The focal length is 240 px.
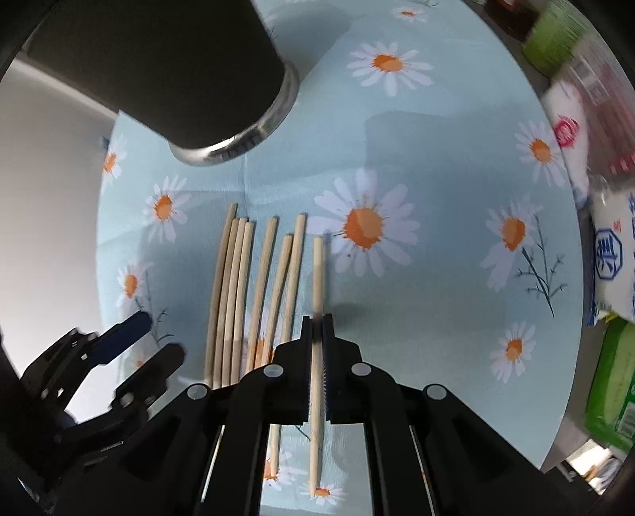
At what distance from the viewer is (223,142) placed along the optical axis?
143 mm

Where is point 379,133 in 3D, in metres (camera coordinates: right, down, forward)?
(0.040, -0.081, 0.134)

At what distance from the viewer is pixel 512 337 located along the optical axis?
11.3 cm

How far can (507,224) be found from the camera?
0.117 m

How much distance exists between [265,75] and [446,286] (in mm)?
167

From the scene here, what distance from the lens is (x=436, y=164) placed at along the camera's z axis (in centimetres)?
12.7

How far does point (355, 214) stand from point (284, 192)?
45 millimetres

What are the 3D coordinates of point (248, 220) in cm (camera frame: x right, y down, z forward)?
(-4.1, -2.7, 14.7)

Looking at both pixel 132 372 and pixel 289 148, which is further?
pixel 132 372

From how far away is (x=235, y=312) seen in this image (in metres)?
0.145

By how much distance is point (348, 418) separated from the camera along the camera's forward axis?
2.61 inches

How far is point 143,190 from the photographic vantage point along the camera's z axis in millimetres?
168

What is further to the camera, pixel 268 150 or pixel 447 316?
pixel 268 150

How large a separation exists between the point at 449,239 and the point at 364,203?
54 mm

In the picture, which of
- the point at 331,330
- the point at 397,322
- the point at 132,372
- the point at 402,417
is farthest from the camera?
the point at 132,372

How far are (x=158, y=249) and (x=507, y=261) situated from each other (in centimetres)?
24.5

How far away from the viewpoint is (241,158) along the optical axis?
15.0 centimetres

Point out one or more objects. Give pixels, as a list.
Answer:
- tall black utensil holder (159,68)
- green packet (611,381)
